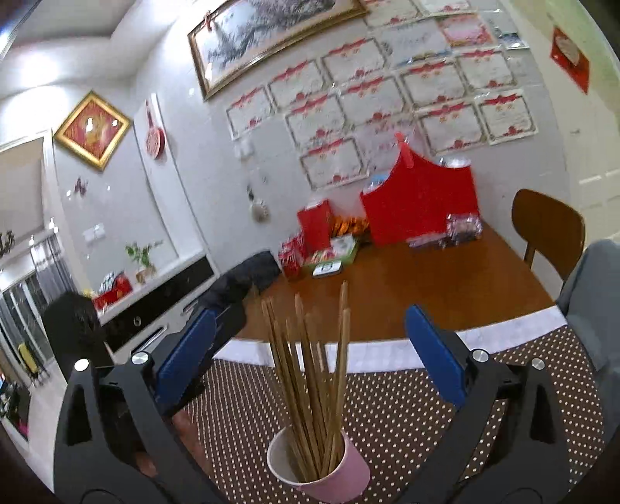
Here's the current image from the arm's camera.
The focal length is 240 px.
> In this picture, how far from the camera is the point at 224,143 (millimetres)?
1147 mm
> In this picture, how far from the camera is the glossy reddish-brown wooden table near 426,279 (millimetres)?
538 mm
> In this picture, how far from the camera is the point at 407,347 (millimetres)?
360 mm
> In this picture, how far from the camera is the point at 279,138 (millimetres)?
1037 mm
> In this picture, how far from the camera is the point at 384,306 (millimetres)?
508 mm
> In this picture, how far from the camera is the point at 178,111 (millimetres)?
1175 mm
